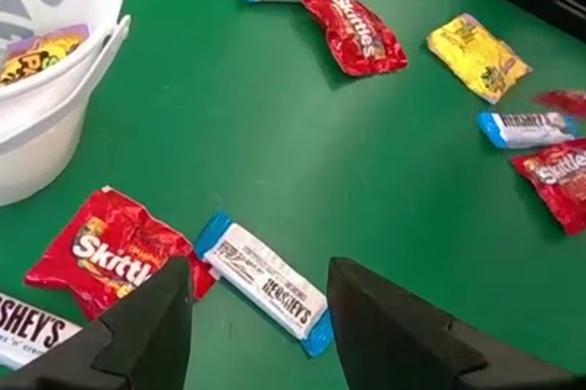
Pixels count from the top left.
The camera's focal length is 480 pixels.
1. What distance along the pointing axis separates the jaws from the red packet seen at 368,53? Roughly is fine.
around 29cm
2. Tell me whether the jaws would still fall short of the yellow candy packet seen at 478,56 once pushed 15cm along their axis. (yes/no)
yes
3. I'm trying to aim at the yellow candy packet seen at 478,56 — tell me the sideways and up/down shift. Roughly is fine.
21cm right and 3cm up
